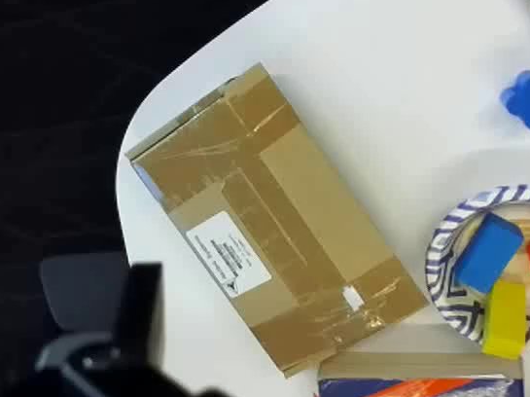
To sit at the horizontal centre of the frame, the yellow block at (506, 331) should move left.
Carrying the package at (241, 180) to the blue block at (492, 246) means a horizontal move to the right in the frame.
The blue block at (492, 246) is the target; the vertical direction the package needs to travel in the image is down.
